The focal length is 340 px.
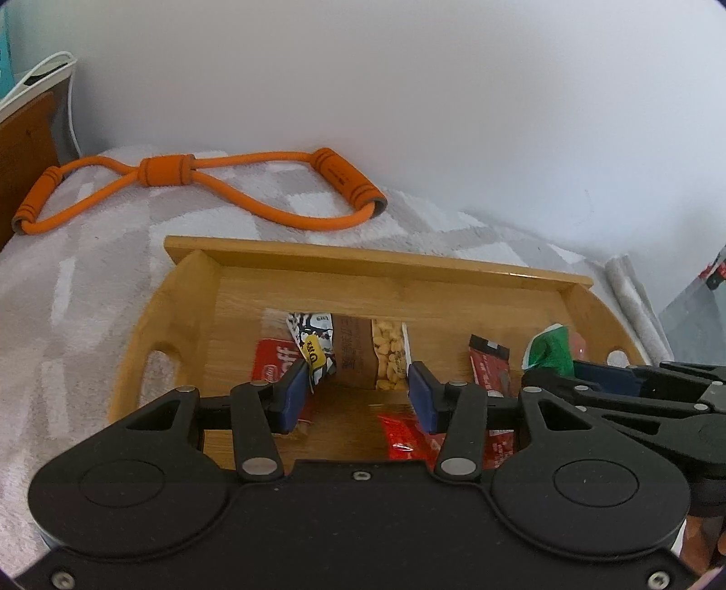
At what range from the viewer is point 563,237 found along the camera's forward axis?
398mm

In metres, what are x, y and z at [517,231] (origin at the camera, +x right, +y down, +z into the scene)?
(0.194, -0.071, 0.390)

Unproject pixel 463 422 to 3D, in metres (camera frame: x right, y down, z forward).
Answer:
(0.025, 0.034, 0.078)

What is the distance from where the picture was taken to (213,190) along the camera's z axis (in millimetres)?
287

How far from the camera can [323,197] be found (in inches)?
12.81

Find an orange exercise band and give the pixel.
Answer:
[167,171]

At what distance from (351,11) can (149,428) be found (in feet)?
1.150

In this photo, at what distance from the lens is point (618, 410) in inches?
4.02

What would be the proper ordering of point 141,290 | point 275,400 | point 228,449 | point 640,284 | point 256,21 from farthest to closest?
point 640,284 > point 256,21 > point 141,290 > point 228,449 > point 275,400

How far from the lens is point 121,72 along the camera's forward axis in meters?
0.288

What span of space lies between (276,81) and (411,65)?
0.144 meters

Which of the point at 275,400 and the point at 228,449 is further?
the point at 228,449

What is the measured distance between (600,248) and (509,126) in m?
0.236

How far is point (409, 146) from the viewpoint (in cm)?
35.0

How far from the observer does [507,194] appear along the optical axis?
1.224ft

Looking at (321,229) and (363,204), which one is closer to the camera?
(321,229)

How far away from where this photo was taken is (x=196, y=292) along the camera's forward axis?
19.0 cm

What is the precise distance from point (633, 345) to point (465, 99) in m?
0.286
